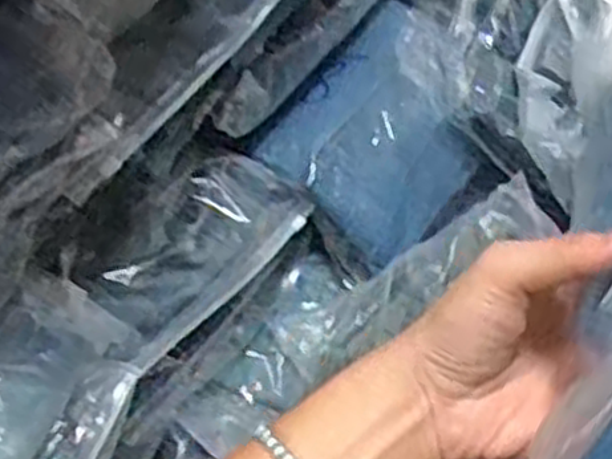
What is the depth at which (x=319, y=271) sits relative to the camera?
717 mm

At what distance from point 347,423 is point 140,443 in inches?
10.66

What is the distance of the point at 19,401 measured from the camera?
0.52 metres

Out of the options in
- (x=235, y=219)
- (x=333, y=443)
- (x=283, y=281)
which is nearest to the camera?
(x=333, y=443)

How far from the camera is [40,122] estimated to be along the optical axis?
51.0 cm

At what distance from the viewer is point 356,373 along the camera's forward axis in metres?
0.38

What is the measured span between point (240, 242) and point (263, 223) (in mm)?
20

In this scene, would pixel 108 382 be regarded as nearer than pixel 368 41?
Yes

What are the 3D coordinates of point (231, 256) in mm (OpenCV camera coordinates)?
(-50, 20, 656)

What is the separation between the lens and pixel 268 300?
69.5 cm

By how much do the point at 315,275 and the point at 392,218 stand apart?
7.5cm

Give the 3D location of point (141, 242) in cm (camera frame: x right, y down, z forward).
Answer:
(-10.3, 0.9, 61.4)

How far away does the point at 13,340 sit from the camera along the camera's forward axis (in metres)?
0.53

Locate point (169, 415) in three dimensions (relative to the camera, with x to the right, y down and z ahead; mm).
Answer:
(-88, 122, 618)

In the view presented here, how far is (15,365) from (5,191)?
0.318ft

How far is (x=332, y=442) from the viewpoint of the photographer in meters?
0.36

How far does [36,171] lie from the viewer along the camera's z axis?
20.13 inches

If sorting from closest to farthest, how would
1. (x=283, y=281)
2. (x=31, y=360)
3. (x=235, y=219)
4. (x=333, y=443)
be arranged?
(x=333, y=443) < (x=31, y=360) < (x=235, y=219) < (x=283, y=281)

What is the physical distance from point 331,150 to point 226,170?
8.1cm

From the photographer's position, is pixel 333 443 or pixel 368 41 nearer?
pixel 333 443

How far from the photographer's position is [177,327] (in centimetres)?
60.7

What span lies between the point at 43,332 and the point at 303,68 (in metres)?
0.27
